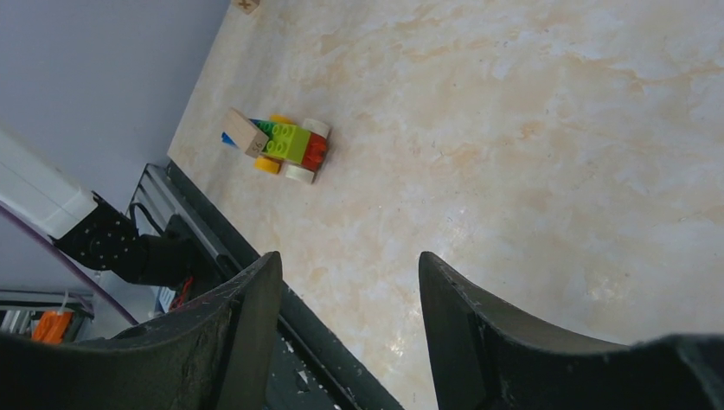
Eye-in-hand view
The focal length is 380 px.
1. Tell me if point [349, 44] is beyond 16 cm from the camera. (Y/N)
Y.
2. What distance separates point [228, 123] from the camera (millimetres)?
That's 385 mm.
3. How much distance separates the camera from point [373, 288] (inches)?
About 11.8 in.
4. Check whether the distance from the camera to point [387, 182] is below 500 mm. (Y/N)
Y.
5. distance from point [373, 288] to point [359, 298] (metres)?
My estimate is 0.017 m.
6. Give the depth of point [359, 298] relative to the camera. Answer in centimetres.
Looks like 30.7 cm.
